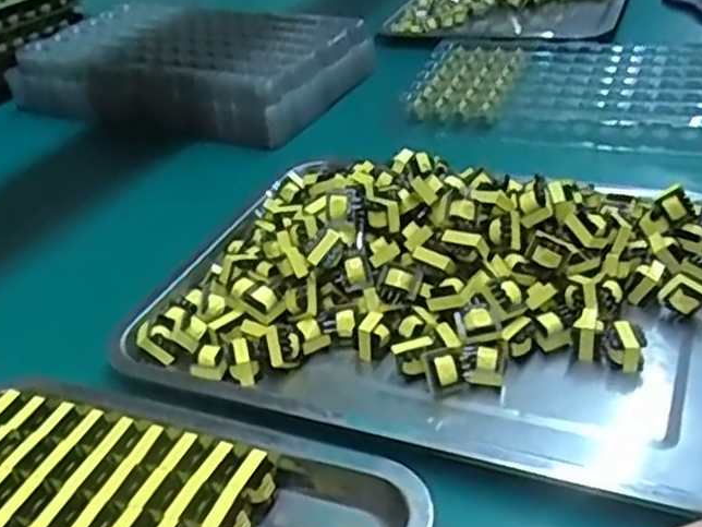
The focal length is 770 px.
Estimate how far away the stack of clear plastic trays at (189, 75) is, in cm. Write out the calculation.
Edge pixels: (15, 54), (363, 80)
Actual size ≈ 40.2 cm
Apparent size = √((363 − 15)² + (80 − 54)²) = 349 px
Distance from the camera = focal length × actual size ÷ apparent size = 770 × 40.2 ÷ 349 = 88.7 cm
